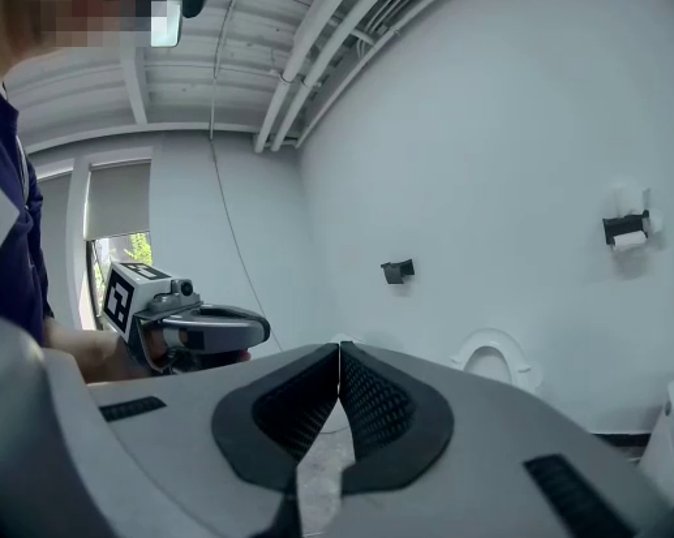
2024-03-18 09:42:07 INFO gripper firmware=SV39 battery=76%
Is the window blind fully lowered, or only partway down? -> Only partway down
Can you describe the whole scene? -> A grey gripper with black textured pads fills the lower part of the view, and a person in dark blue stands at the left with a similar device that has a black-and-white marker on it. Behind them is a pale room with what looks like a toilet seat, two black paper holders on the wall, and a window. Pipes and beams run across the white ceiling.
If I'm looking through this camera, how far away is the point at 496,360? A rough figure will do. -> 552 mm
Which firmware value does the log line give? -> SV39
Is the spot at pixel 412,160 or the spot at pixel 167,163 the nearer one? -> the spot at pixel 412,160
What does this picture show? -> A wide-angle view past a gripper's jaws into a white-walled restroom, with a person at the left holding another gripper-like device.
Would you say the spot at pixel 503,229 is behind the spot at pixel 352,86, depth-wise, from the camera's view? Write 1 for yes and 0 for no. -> 0
